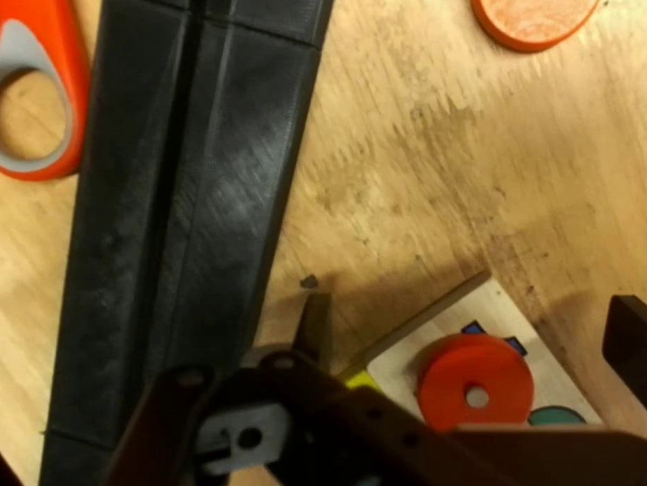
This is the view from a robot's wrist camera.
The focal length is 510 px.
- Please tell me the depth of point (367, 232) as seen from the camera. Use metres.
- The camera is 0.173 metres from point (367, 232).
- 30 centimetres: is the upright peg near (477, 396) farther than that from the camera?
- No
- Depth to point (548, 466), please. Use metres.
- Somewhere near 0.083 metres.
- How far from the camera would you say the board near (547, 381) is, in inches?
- Approximately 6.4 inches.
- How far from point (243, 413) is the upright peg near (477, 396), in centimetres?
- Around 8.0 centimetres.
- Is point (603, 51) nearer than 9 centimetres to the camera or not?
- No
